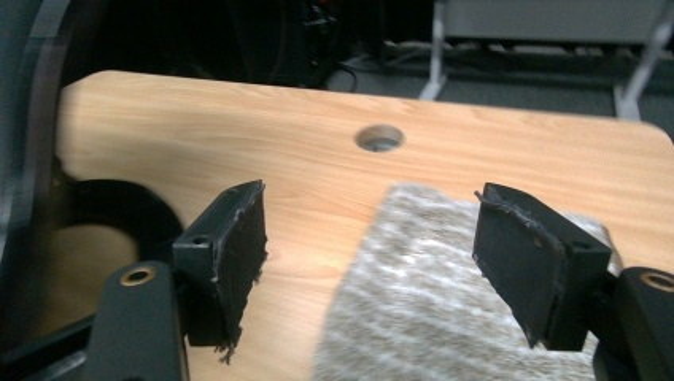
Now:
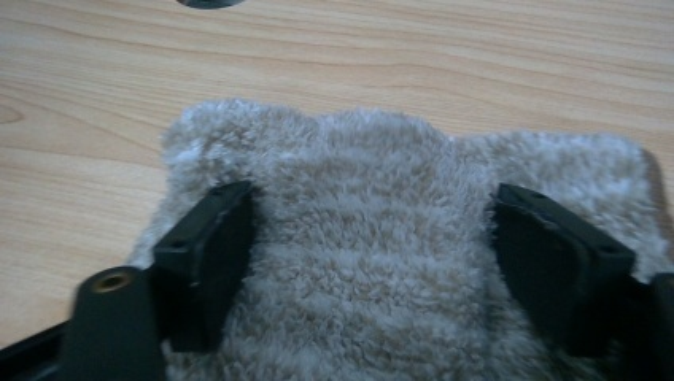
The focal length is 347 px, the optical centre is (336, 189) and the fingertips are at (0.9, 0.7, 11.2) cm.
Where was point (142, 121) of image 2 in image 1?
[352, 201]
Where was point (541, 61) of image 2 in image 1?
[555, 185]
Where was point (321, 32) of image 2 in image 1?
[433, 165]
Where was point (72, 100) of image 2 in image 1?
[318, 190]
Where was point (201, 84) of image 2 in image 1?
[376, 187]
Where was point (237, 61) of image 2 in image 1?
[392, 177]
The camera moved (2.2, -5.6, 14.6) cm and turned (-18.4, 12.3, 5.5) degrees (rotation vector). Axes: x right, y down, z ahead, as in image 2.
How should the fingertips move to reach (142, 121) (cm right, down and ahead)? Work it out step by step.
In image 1: (352, 201)
Lens distortion: small
Corrected for the turn = (352, 201) rotated by (18.4, -12.3, -5.5) degrees = (271, 88)
Disparity in x = 271 − 142 = 129 px
Pixels from centre = 271 − 336 = -65 px
Depth = (focal length × move right − pixels from centre × move ahead) / disparity = (347 × 2.2 − (-65) × 14.6) / 129 = (763.4 − (-949)) / 129 = 1712.4 / 129 = 13.3 cm
Right of the camera = (x − centre x) × depth / focal length = (142 − 336) × 13.3 / 347 = -7.4 cm
Down from the camera = (y − centre y) × depth / focal length = (121 − 189) × 13.3 / 347 = -2.6 cm
Offset = (right, down, depth) − fingertips = (-7.4, -2.6, 13.3) − (0.9, 0.7, 11.2) = (-8.3, -3.3, 2.1) cm
Would the fingertips close on that exact spot? no
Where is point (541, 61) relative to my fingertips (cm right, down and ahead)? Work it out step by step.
In image 1: (555, 185)
Lens distortion: small
Corrected for the turn = (555, 185) rotated by (18.4, -12.3, -5.5) degrees = (465, 58)
Disparity in x = 465 − 541 = -76 px
Pixels from centre = 465 − 336 = 129 px
Depth = (focal length × move right − pixels from centre × move ahead) / disparity = (347 × 2.2 − 129 × 14.6) / (-76) = (763.4 − 1883.4) / (-76) = -1120 / (-76) = 14.7 cm
Right of the camera = (x − centre x) × depth / focal length = (541 − 336) × 14.7 / 347 = 8.7 cm
Down from the camera = (y − centre y) × depth / focal length = (61 − 189) × 14.7 / 347 = -5.4 cm
Offset = (right, down, depth) − fingertips = (8.7, -5.4, 14.7) − (0.9, 0.7, 11.2) = (7.8, -6.1, 3.5) cm
Would the fingertips close on that exact spot? no
